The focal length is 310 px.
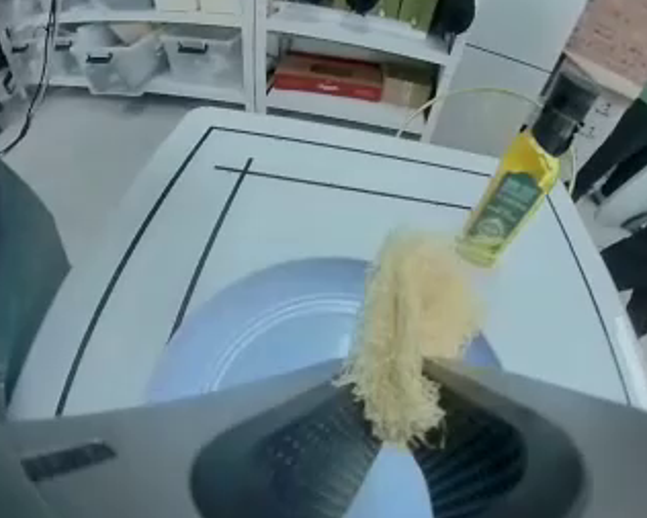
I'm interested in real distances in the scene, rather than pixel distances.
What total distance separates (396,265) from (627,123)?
6.345 feet

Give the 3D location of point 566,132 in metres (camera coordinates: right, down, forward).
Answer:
(0.173, -0.088, 0.166)

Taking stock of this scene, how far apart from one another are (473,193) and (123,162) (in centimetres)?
170.9

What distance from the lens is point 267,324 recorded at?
0.253m

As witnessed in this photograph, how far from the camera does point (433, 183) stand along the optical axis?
0.374 metres

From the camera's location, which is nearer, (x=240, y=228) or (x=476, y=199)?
(x=240, y=228)

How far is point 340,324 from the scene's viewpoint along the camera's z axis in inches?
10.13

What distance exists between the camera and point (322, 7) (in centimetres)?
131.4

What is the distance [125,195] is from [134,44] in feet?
5.739

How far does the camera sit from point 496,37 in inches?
41.97

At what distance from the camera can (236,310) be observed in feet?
0.804

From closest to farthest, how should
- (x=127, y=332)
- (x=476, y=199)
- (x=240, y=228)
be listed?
1. (x=127, y=332)
2. (x=240, y=228)
3. (x=476, y=199)

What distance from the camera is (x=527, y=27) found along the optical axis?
0.979 meters

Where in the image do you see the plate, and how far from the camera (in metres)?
[224,330], 0.239 metres

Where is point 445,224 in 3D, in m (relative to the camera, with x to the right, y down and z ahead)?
(0.139, -0.038, 0.336)

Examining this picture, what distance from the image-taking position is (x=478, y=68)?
122.2cm

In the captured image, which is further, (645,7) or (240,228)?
(645,7)

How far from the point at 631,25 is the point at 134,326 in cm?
286.9
